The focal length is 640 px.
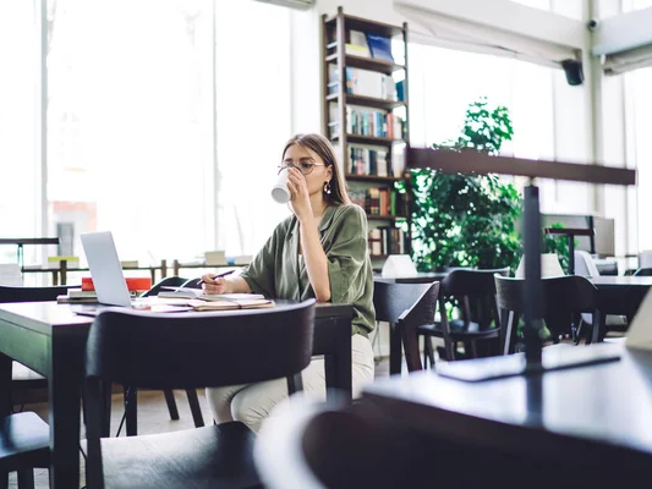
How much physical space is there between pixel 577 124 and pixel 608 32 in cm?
113

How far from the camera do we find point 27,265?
4.32 meters

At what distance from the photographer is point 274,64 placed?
568 cm

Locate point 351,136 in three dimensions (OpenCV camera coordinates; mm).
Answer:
(211, -887, 5274)

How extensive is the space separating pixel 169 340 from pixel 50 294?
1.54m

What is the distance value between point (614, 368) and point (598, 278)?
2866mm

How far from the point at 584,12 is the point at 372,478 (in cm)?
856

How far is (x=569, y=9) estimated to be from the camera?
7.85m

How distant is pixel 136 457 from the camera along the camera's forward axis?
1.36 meters

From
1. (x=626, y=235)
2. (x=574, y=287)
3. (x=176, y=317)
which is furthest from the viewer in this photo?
(x=626, y=235)

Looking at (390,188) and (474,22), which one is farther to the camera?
(474,22)

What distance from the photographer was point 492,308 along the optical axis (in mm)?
4877

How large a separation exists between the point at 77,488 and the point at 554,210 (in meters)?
6.95

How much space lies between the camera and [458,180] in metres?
5.66

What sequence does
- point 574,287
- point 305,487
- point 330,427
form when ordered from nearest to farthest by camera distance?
point 305,487 < point 330,427 < point 574,287

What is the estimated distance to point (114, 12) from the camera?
4.86 m

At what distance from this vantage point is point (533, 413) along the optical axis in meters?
0.53

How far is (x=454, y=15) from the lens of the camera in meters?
6.53

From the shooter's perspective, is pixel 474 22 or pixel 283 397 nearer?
pixel 283 397

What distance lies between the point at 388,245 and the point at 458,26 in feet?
8.63

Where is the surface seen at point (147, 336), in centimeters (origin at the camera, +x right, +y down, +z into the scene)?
(-32, 16, 116)

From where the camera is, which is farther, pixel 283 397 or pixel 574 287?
pixel 574 287

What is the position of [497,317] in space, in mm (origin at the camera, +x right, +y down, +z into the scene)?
(1305, 555, 4876)
